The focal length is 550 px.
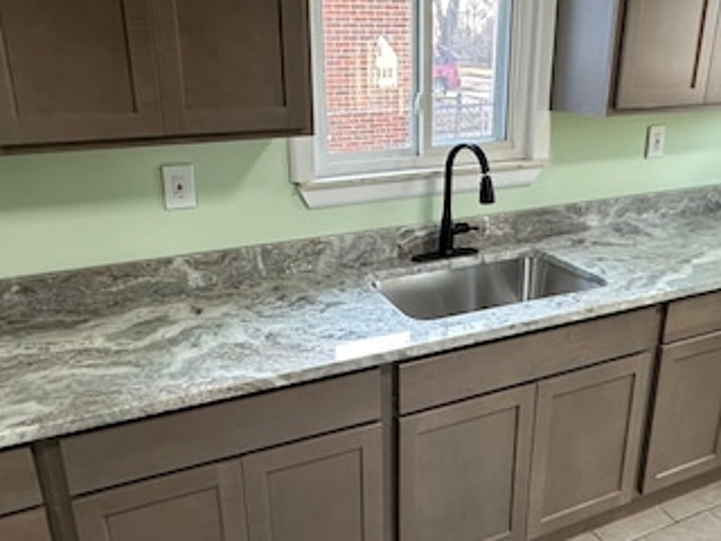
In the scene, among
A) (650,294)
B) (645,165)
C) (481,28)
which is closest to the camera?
(650,294)

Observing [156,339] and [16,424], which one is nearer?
[16,424]

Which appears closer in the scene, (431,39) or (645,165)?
(431,39)

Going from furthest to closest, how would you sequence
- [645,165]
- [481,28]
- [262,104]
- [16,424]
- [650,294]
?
[645,165] > [481,28] > [650,294] > [262,104] > [16,424]

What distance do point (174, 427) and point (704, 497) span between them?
6.45 ft

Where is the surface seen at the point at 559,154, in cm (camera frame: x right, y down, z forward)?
(77, -46, 211)

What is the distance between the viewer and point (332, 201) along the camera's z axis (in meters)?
1.81

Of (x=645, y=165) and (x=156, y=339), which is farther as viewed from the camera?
(x=645, y=165)

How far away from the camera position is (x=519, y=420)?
1599mm

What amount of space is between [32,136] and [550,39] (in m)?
1.66

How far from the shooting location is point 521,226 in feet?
6.91

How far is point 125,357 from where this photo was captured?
4.42ft

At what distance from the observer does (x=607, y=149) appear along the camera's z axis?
219 cm

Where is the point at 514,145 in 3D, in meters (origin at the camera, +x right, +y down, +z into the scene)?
(0.58, -0.48, 2.05)

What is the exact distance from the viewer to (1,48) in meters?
1.13

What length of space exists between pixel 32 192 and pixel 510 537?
5.62 ft

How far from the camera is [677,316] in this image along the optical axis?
1.71m

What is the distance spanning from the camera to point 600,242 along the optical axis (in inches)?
82.6

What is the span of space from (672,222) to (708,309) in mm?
687

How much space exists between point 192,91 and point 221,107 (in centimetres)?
8

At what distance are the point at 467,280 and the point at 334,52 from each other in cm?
89

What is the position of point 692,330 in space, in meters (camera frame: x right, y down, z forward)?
(1.06, 0.18, 1.76)

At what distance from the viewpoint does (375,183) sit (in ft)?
6.05
